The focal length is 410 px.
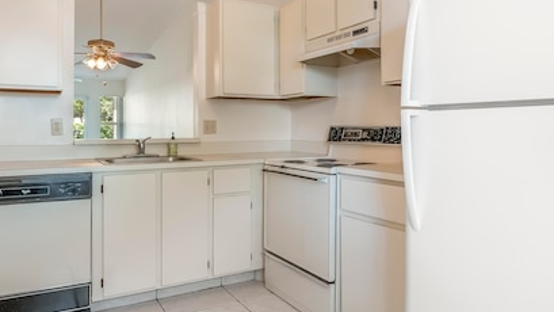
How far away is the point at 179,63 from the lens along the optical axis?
5.51 meters

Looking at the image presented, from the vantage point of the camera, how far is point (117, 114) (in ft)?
31.0

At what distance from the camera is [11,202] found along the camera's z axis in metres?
2.20

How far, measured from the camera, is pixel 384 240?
6.42 feet

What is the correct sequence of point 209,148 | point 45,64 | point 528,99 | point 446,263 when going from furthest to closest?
point 209,148 > point 45,64 > point 446,263 > point 528,99

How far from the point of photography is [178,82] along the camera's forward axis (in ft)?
18.4

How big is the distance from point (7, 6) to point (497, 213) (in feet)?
8.95

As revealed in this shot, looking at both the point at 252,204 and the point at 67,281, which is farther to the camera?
the point at 252,204

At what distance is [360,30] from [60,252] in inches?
83.7

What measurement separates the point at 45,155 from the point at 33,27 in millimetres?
826

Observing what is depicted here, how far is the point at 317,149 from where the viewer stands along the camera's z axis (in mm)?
3318

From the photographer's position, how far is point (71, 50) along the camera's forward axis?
2.65 meters

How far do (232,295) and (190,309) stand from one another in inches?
12.6

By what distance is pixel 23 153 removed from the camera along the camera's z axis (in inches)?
105

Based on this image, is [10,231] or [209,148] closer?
[10,231]

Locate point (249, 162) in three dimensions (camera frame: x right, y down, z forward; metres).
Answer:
(-0.19, 0.04, 2.90)

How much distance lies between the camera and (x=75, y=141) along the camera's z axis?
111 inches

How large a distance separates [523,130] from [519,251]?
31 centimetres

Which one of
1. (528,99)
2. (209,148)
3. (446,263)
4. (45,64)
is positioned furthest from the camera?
(209,148)

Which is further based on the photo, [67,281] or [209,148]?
[209,148]

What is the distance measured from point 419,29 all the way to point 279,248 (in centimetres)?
183

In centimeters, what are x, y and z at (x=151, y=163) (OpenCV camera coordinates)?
(-82, 4, 269)

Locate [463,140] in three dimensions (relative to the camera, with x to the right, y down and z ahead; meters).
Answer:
(0.54, -0.05, 1.17)
